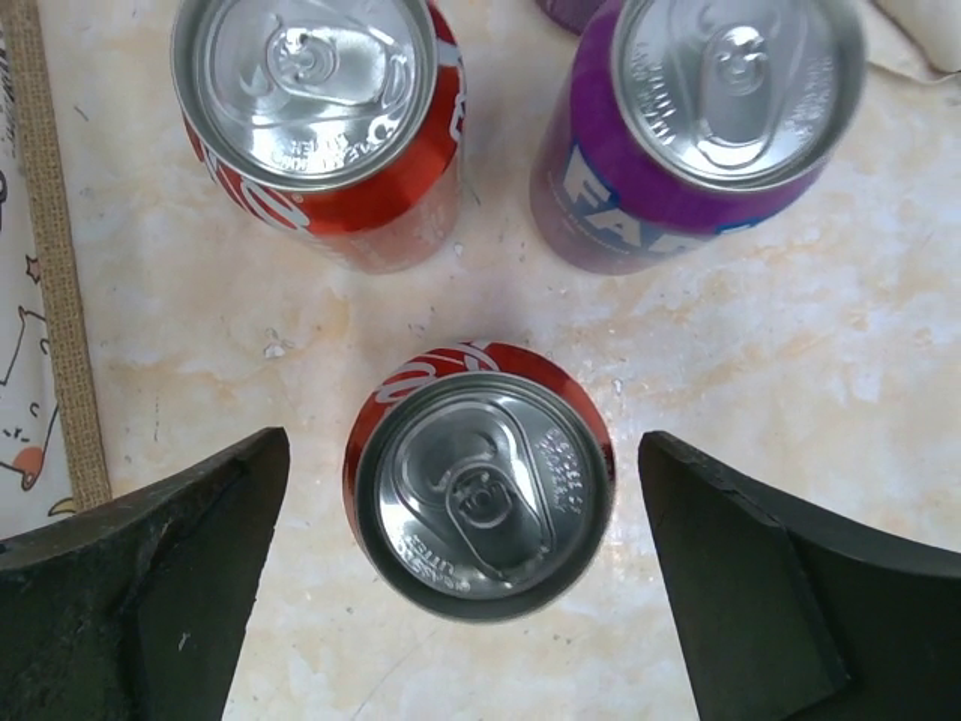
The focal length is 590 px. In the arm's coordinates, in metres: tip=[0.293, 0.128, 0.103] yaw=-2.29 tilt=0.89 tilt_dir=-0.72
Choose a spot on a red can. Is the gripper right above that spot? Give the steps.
Red can: pixel (481, 479)
Going straight down, the gripper lands at: (465, 445)
Error right in the picture: about 0.003 m
Error up in the picture: about -0.004 m
Picture right, in the arm's axes = (cos(yaw), sin(yaw)) = (cos(-2.29), sin(-2.29)) = (-0.659, -0.752)
Picture up, in the arm's axes = (-sin(yaw), cos(yaw)) = (0.752, -0.659)
Move = error right * picture right + error up * picture up = 0.003 * (-0.659, -0.752) + (-0.004) * (0.752, -0.659) = (-0.005, 0.000) m
Goal = tip + move = (0.293, 0.128) + (-0.005, 0.000) = (0.288, 0.128) m
Distance to move = sqrt((-0.005)^2 + 0.000^2) = 0.005 m
Lined up (within 0.02 m)? 0.005 < 0.02, so yes
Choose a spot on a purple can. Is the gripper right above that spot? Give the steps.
Purple can: pixel (706, 128)
Going straight down, the gripper lands at: (465, 445)
Error right in the picture: about 0.051 m
Error up in the picture: about 0.070 m
Picture right, in the arm's axes = (cos(yaw), sin(yaw)) = (cos(-2.29), sin(-2.29)) = (-0.659, -0.752)
Picture up, in the arm's axes = (-sin(yaw), cos(yaw)) = (0.752, -0.659)
Move = error right * picture right + error up * picture up = 0.051 * (-0.659, -0.752) + 0.070 * (0.752, -0.659) = (0.019, -0.084) m
Goal = tip + move = (0.293, 0.128) + (0.019, -0.084) = (0.312, 0.044) m
Distance to move = sqrt(0.019^2 + (-0.084)^2) = 0.086 m
Lined up (within 0.02 m)? 0.086 >= 0.02, so no
